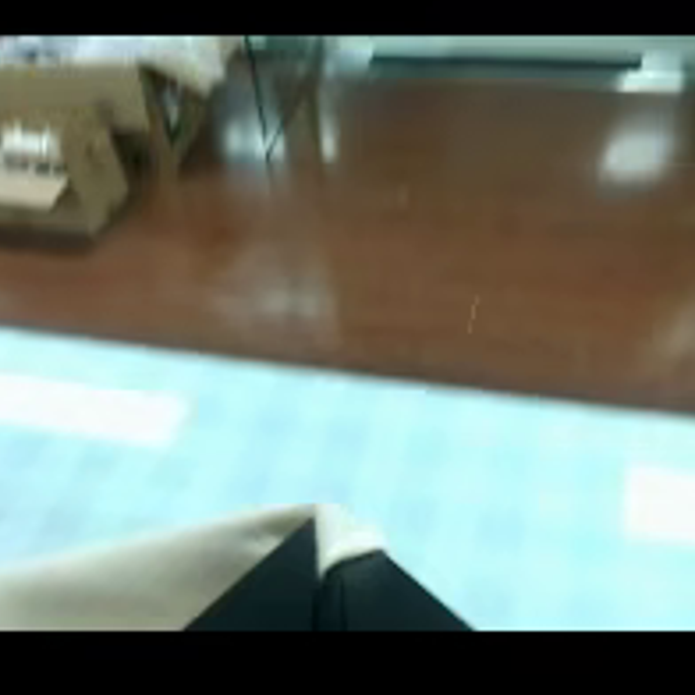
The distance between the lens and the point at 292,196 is 235 centimeters.
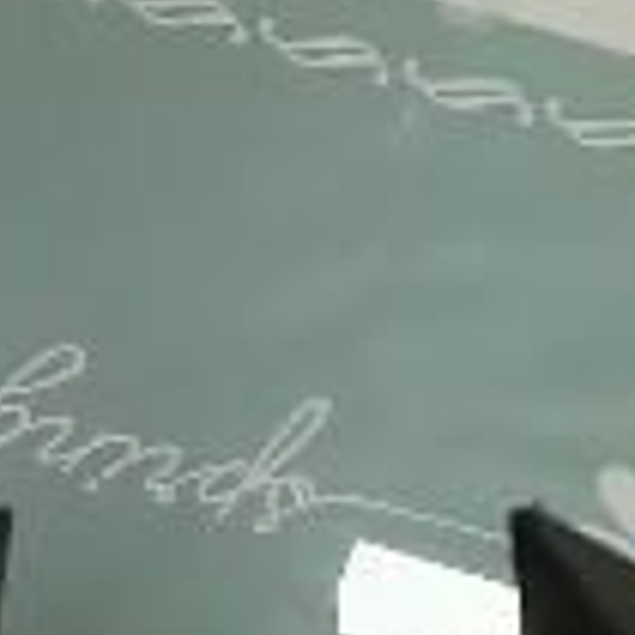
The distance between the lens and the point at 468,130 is 34 centimeters.
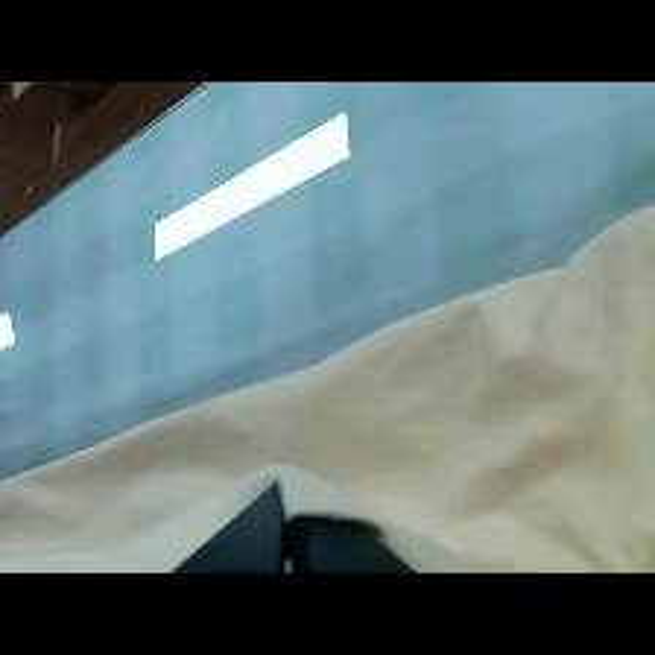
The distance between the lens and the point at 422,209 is 31 centimeters.
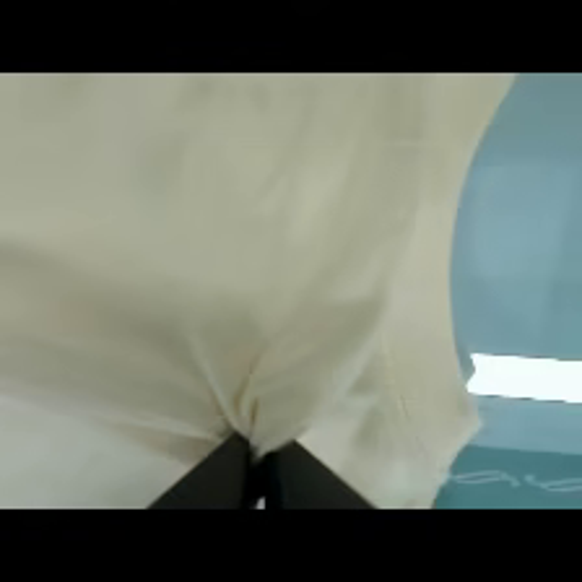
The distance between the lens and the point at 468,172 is 20 centimeters.
